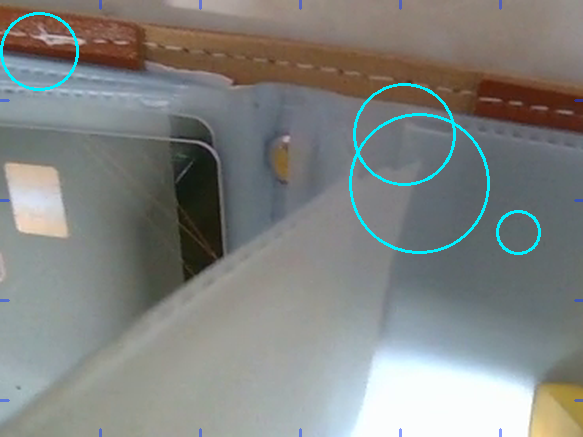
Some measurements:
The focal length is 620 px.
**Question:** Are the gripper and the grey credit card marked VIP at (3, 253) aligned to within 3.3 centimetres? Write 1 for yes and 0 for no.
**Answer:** 0

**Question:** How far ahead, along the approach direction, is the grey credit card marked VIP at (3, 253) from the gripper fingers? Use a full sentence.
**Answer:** The axial distance from the jaws to the grey credit card marked VIP at (3, 253) is 1.4 centimetres.

